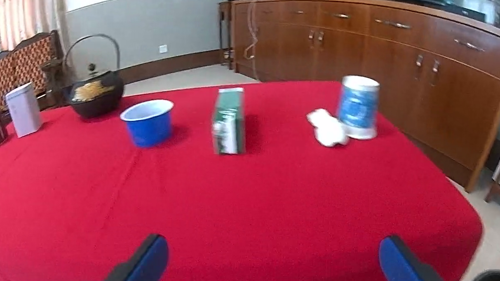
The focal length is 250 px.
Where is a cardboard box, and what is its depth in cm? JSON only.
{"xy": [229, 107], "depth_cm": 34.5}
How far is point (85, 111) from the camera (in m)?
0.444
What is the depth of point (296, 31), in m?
1.585
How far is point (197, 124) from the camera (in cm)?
42.3
